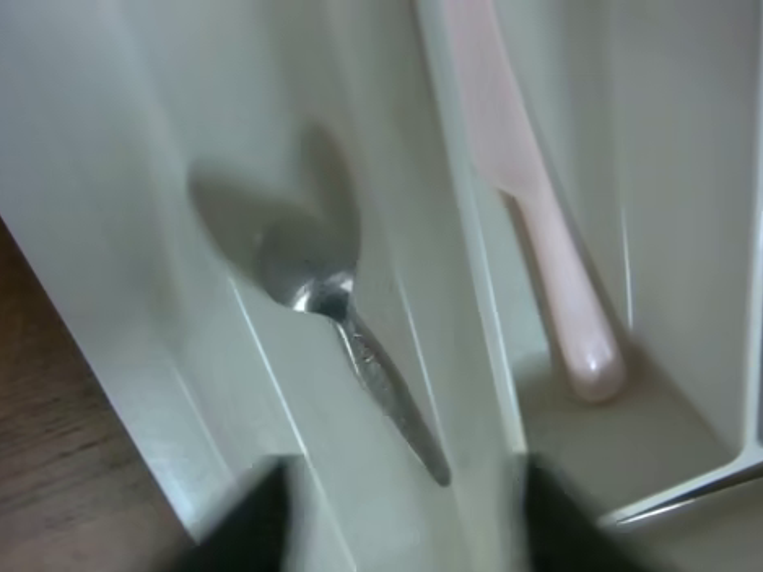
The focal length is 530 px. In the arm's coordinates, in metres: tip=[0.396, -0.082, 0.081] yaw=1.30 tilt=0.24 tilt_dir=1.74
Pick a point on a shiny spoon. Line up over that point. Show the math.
Shiny spoon: at (305, 265)
Going straight down, the gripper lands at: (350, 305)
Offset right in the picture: about -0.014 m
Offset up in the picture: about 0.015 m
Picture right, in the arm's axes = (cos(yaw), sin(yaw)) = (cos(1.30), sin(1.30)) = (0.267, 0.964)
Picture up, in the arm's axes = (-sin(yaw), cos(yaw)) = (-0.964, 0.267)
Move = offset right * picture right + offset up * picture up = -0.014 * (0.267, 0.964) + 0.015 * (-0.964, 0.267) = (-0.018, -0.009) m
New position = tip + move = (0.396, -0.082) + (-0.018, -0.009) = (0.378, -0.091) m
Distance to move = sqrt((-0.018)^2 + (-0.009)^2) = 0.02012 m
Already lined up (within 0.02 m)? 0.02012 >= 0.02, so no
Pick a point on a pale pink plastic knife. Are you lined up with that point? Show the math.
Pale pink plastic knife: at (503, 145)
Going straight down, the gripper lands at: (350, 305)
Offset right in the picture: about 0.050 m
Offset up in the picture: about 0.050 m
Picture right, in the arm's axes = (cos(yaw), sin(yaw)) = (cos(1.30), sin(1.30)) = (0.267, 0.964)
Picture up, in the arm's axes = (-sin(yaw), cos(yaw)) = (-0.964, 0.267)
Move = offset right * picture right + offset up * picture up = 0.050 * (0.267, 0.964) + 0.050 * (-0.964, 0.267) = (-0.035, 0.062) m
New position = tip + move = (0.396, -0.082) + (-0.035, 0.062) = (0.361, -0.020) m
Distance to move = sqrt((-0.035)^2 + 0.062^2) = 0.071 m
Lined up (within 0.02 m)? 0.071 >= 0.02, so no
